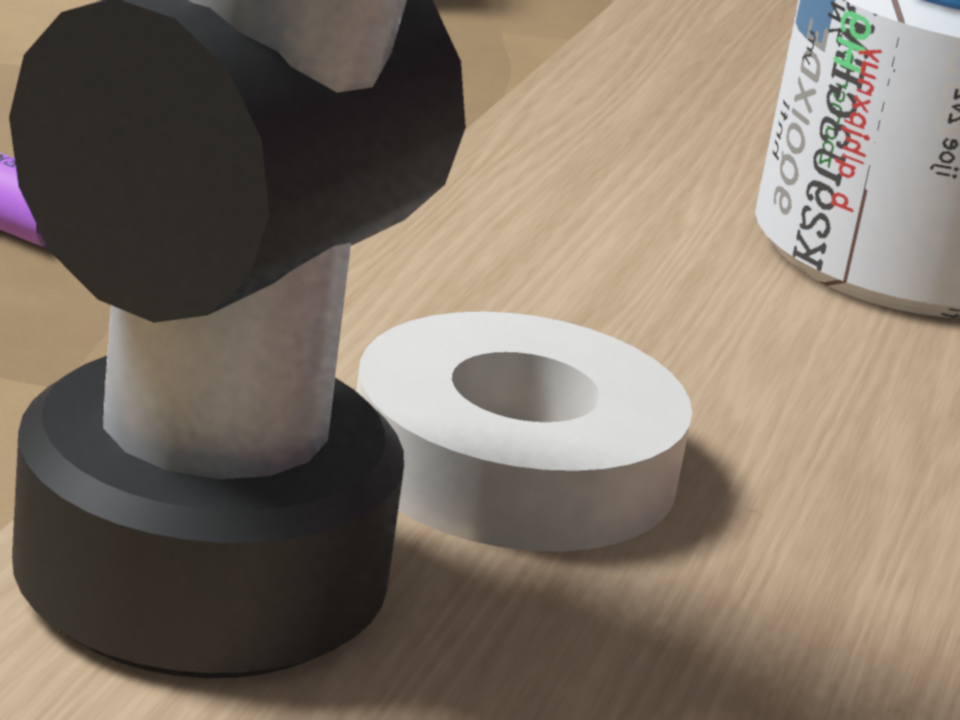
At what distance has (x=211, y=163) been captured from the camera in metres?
0.360

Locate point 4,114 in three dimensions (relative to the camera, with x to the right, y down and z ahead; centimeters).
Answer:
(-13.3, -6.9, 63.6)

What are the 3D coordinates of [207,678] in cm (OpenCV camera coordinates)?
(-4.9, 5.7, 40.6)

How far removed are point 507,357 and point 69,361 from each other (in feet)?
0.324

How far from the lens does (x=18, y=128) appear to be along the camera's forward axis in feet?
1.248

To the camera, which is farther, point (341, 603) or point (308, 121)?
point (341, 603)

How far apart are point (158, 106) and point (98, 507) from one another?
74 millimetres

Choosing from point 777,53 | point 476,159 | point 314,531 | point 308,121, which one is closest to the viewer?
point 308,121

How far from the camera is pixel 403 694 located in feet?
1.345

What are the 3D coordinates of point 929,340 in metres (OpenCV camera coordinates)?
(0.115, -0.005, 0.580)

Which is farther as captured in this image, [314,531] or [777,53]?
[777,53]

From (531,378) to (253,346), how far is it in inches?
4.80

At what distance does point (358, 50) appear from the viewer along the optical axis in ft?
1.212

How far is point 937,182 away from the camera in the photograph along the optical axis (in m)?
0.572

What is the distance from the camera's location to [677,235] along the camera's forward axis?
0.620m

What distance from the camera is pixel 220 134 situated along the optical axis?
358 mm

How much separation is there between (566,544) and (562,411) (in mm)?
47

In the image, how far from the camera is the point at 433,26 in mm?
397

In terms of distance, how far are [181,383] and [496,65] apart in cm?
35.6

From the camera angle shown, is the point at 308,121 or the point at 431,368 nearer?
the point at 308,121

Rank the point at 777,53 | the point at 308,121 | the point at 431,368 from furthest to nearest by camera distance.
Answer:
the point at 777,53 > the point at 431,368 > the point at 308,121

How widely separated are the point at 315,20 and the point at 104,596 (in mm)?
109

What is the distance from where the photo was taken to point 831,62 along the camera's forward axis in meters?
0.579
